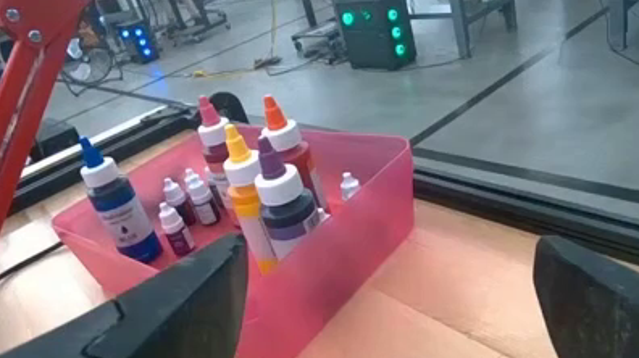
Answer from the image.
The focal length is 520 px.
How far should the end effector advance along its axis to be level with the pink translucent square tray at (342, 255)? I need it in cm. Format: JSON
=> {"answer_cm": 20}
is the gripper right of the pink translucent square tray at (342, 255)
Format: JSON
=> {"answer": true}
